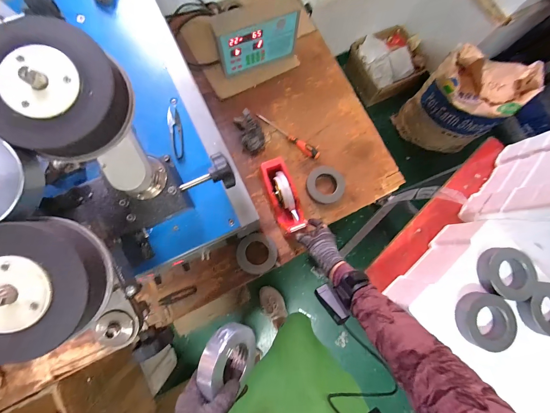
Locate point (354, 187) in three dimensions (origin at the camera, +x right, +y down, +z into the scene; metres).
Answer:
(0.229, -0.055, 0.693)

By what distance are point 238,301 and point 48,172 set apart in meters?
1.029

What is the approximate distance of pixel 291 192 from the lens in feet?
1.890

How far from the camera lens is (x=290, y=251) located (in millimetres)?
659

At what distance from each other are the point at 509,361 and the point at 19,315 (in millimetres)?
1017

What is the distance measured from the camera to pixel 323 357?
59.7cm

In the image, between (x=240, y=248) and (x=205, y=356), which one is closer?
(x=205, y=356)

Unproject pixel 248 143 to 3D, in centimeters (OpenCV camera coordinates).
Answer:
(-7.5, -17.7, 66.8)

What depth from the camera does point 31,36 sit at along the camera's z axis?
0.792 ft

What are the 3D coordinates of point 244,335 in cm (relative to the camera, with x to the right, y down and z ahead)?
(-5.0, 21.0, 39.1)

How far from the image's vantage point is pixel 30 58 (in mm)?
235

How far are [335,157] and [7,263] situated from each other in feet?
2.206

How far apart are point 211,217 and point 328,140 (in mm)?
433

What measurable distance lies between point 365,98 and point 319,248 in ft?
3.731

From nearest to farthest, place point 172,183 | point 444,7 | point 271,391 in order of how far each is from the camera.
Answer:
point 172,183 < point 271,391 < point 444,7

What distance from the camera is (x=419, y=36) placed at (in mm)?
1254

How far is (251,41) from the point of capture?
0.633 metres

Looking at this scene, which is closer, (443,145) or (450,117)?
(450,117)

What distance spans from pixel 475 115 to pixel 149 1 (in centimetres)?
120.4

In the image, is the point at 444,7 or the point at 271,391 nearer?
the point at 271,391

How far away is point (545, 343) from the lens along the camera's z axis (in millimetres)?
587

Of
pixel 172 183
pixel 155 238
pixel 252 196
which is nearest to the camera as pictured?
pixel 172 183

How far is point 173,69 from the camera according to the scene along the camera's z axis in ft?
1.562
